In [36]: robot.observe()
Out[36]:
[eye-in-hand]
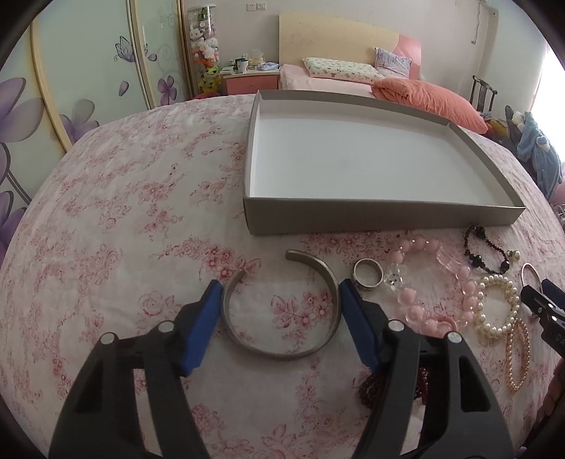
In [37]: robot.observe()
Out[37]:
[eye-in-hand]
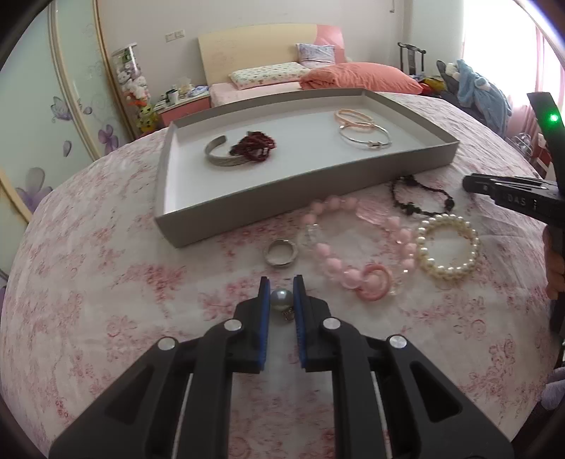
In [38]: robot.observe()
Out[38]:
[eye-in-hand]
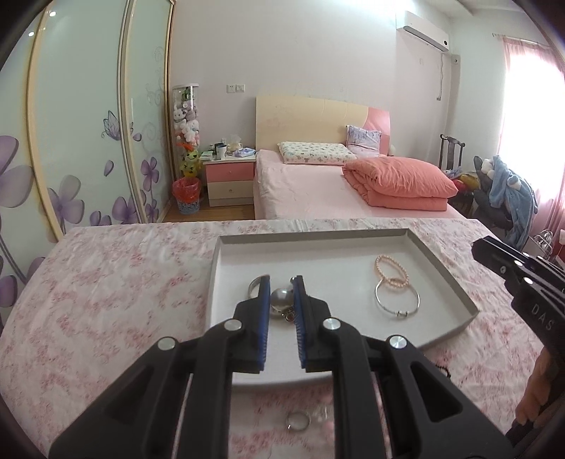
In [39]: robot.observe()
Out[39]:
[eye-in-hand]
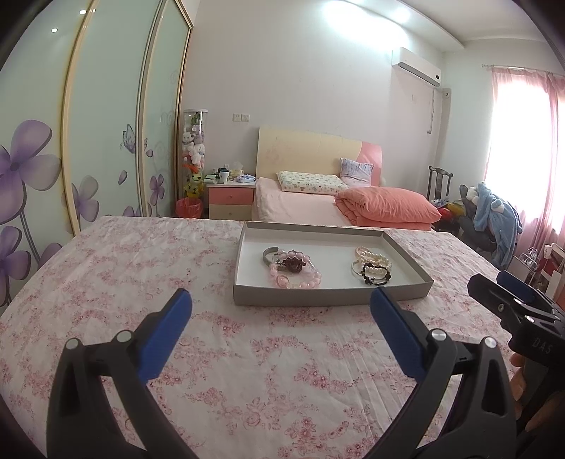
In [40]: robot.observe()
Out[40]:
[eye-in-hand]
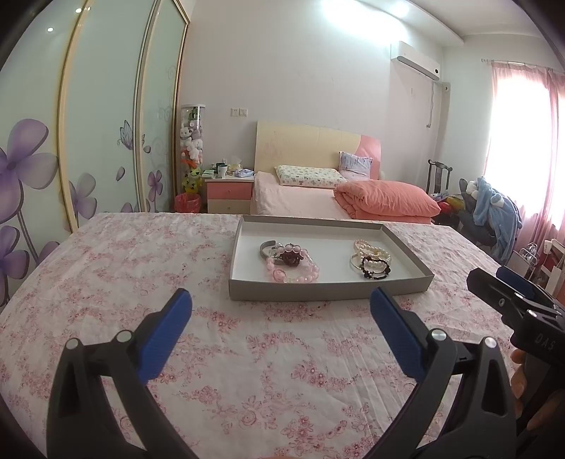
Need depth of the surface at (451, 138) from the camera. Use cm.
214.7

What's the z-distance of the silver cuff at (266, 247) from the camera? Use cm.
39.1

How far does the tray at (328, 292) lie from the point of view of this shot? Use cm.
27.1

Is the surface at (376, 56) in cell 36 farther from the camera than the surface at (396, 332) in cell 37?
yes

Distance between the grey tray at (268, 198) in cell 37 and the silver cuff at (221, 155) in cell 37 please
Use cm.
11.8

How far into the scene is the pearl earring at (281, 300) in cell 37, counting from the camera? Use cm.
11.6

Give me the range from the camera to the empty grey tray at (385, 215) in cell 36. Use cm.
13.2

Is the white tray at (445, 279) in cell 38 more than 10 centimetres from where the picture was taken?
yes

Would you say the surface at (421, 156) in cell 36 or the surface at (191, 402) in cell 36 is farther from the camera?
surface at (421, 156) in cell 36

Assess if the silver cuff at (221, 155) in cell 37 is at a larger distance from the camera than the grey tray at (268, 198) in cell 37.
yes

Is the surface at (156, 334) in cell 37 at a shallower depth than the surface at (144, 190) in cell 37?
yes

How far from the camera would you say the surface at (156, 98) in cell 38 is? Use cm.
140.5

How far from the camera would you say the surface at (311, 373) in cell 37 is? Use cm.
9.6

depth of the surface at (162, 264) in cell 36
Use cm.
13.1

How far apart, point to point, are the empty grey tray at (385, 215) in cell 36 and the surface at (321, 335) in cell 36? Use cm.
8.5

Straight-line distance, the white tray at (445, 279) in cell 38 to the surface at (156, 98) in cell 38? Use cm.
215.0

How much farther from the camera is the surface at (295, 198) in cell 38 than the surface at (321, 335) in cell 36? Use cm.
110.4

